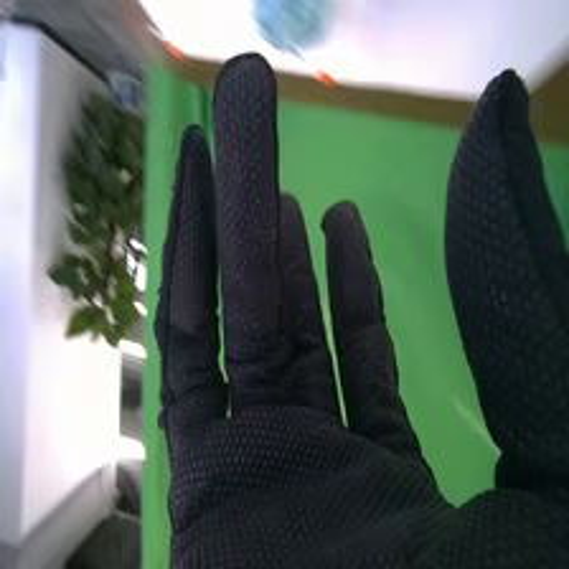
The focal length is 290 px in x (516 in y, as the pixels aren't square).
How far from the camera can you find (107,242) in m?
2.637

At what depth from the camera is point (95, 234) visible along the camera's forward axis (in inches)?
100.52

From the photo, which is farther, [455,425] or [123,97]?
[123,97]

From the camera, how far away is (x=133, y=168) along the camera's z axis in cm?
258.8

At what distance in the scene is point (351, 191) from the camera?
1117mm

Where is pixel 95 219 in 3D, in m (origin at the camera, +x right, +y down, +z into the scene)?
(-1.700, -0.314, 2.520)

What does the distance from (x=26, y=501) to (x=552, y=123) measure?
3498 millimetres

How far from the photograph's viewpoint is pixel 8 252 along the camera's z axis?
2.306m

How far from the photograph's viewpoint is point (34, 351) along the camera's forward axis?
2380 mm

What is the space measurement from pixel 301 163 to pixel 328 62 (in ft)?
3.057

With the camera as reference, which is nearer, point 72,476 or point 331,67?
point 331,67

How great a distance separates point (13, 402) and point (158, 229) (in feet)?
7.079

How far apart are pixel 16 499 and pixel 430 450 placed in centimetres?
316.8

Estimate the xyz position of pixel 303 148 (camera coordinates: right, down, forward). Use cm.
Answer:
(6.4, -30.0, 114.0)

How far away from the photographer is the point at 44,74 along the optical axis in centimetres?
226.2

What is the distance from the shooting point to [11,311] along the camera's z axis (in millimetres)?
2323

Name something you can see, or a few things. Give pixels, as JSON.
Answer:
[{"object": "blue flower", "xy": [293, 19]}]

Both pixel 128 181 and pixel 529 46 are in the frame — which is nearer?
pixel 529 46
